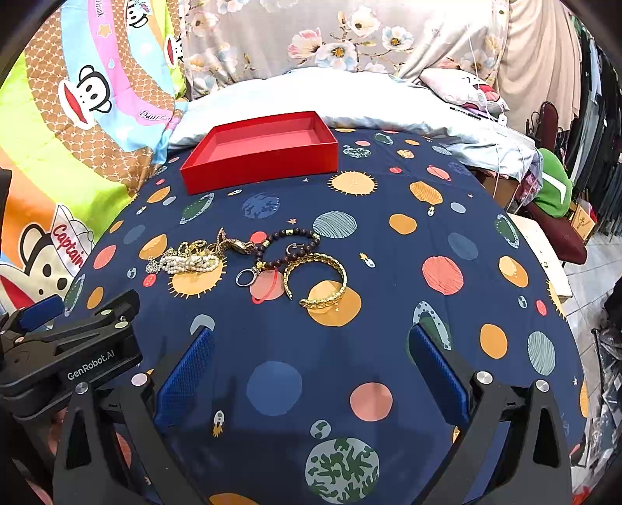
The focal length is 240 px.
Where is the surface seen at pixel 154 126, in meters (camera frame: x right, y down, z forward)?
(-0.432, -0.371, 0.476)

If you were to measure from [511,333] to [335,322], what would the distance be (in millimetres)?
173

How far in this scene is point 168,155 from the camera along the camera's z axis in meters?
0.504

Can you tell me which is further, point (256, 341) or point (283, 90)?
point (283, 90)

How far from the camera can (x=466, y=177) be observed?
0.353 meters

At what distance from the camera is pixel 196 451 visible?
11.9 cm

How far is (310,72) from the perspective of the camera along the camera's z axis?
94.3cm

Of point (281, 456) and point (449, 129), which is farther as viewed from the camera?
point (449, 129)

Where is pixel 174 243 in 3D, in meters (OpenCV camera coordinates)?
(-0.172, -0.022, 0.267)

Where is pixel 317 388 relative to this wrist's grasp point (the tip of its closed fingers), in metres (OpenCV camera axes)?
(0.002, 0.055, 0.026)

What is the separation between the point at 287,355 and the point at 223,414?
6.9 cm

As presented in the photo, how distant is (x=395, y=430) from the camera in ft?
0.424

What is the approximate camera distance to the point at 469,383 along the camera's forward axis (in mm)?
63

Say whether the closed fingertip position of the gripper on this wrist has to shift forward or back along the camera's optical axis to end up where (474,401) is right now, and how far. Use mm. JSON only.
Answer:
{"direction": "back", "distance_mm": 73}

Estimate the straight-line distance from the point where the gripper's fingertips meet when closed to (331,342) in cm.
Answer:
5.9

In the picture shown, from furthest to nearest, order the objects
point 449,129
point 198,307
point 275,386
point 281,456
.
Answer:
1. point 449,129
2. point 198,307
3. point 275,386
4. point 281,456

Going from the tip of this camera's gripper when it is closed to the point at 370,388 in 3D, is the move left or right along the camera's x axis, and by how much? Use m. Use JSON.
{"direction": "right", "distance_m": 0.040}

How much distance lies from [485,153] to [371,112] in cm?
34.3

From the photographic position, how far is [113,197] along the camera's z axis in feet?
1.094

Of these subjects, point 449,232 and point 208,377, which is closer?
point 208,377

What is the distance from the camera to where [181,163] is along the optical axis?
1.492 ft

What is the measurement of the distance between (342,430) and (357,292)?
118mm

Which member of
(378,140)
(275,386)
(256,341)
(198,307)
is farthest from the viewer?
(378,140)

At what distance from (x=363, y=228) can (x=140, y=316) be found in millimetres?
261

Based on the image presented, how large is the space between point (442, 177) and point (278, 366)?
374 mm

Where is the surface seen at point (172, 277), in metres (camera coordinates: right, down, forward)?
(-0.153, 0.018, 0.232)

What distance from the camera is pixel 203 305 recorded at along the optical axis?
0.680 feet
